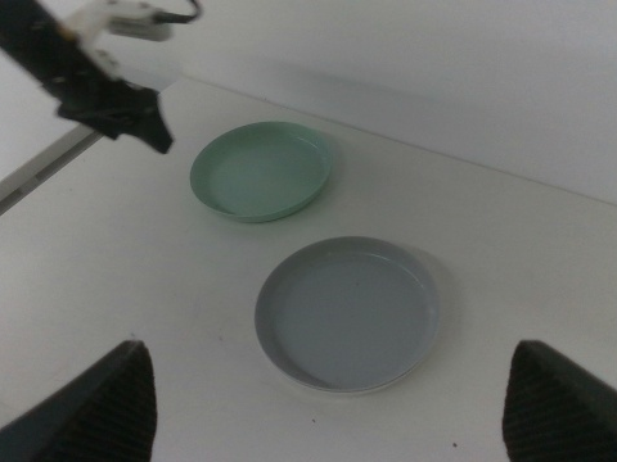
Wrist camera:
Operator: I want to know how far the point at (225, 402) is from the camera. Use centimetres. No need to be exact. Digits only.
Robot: 54
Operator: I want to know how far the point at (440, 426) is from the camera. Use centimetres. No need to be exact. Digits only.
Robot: 51
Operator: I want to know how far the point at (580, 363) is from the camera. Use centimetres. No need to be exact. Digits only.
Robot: 54
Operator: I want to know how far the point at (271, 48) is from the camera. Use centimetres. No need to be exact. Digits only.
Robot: 80
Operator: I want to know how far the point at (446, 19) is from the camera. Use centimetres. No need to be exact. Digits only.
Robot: 63
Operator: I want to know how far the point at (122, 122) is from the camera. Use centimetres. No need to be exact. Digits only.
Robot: 56
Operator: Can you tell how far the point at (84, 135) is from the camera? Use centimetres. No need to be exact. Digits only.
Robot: 88
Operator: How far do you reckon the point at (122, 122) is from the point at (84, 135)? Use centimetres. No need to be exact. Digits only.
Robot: 37
